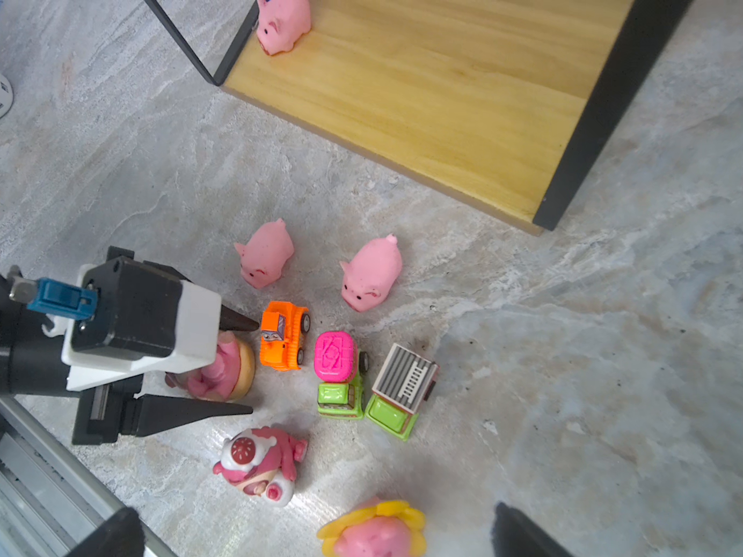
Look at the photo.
Q1. Sideways adjustment for the orange mini car at pixel (286, 318) in inches?
A1. 0.8 inches left

Q2. from the fingertips, is the pink-and-green mini car at pixel (340, 360) under 7.2 inches away
Yes or no?
A2. yes

Q3. If the gripper moves 5 inches in the direction it points, is it still short of the orange mini car at pixel (286, 318), or not? Yes or no?
A3. yes

